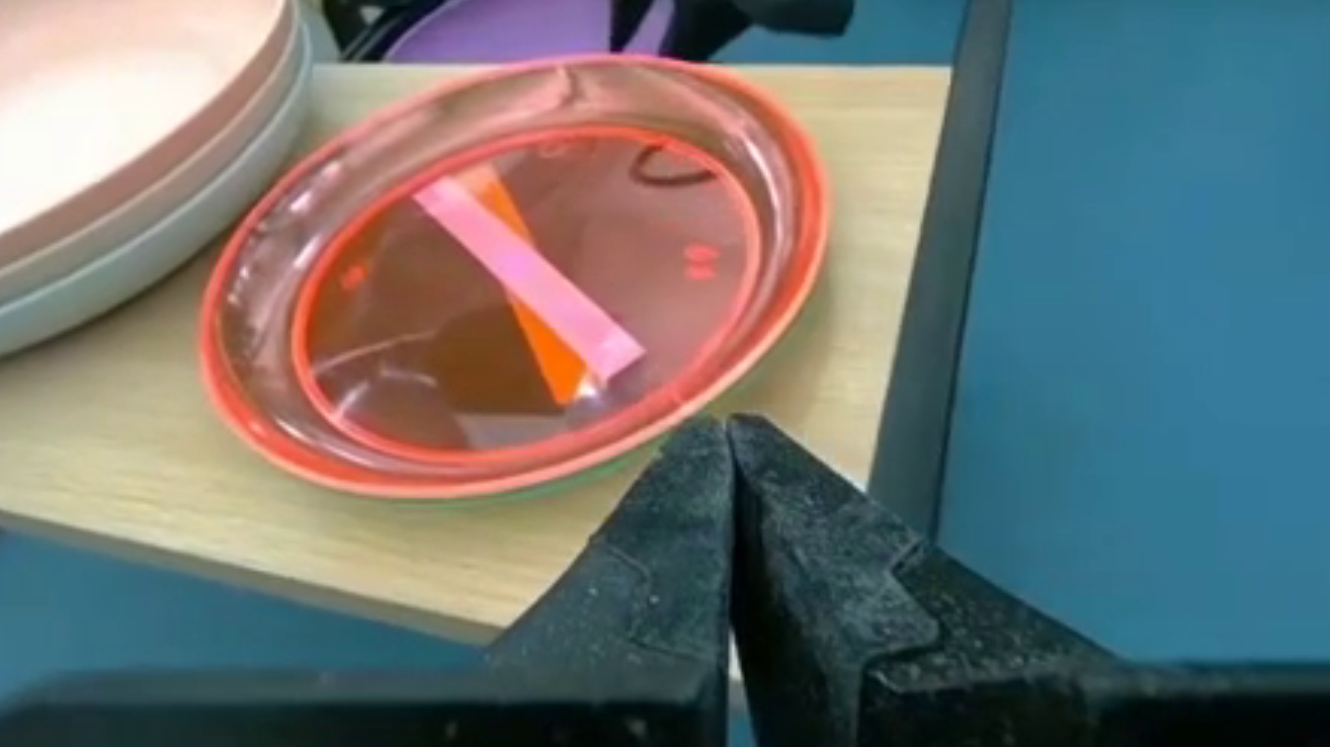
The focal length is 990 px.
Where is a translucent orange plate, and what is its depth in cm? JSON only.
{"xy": [517, 274], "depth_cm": 24.9}
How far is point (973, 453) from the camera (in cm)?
35.8
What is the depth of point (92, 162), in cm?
33.3
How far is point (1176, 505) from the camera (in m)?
0.33
